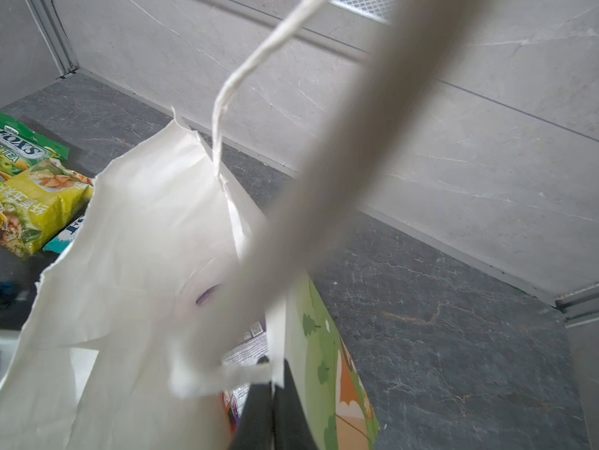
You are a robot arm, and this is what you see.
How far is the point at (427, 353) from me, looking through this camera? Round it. 38 centimetres
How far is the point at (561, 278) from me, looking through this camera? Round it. 49 centimetres
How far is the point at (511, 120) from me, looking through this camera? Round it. 36 centimetres
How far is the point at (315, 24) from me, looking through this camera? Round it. 36 centimetres
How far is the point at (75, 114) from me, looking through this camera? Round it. 48 centimetres
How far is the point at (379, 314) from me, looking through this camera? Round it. 40 centimetres
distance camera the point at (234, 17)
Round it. 39 centimetres
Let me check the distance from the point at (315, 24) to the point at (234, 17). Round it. 14 centimetres
